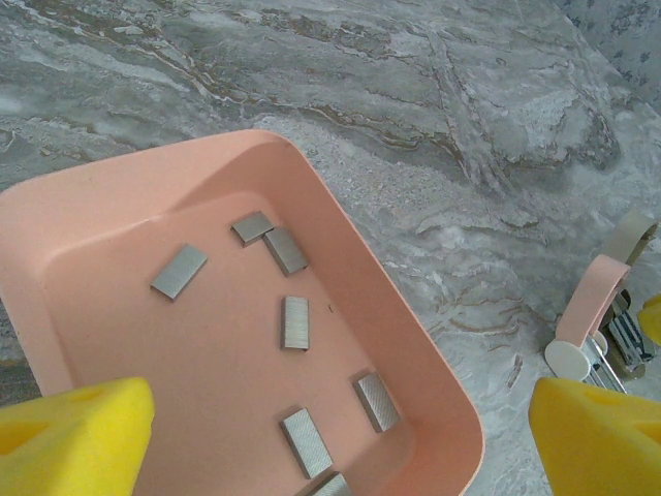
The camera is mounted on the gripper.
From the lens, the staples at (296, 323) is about 0.199 metres away.
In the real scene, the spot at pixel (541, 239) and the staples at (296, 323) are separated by 0.214 metres, point to point.
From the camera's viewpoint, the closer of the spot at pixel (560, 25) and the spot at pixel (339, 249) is the spot at pixel (339, 249).
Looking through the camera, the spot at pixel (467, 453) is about 0.165 metres away.
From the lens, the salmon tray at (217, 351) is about 0.183 metres away.
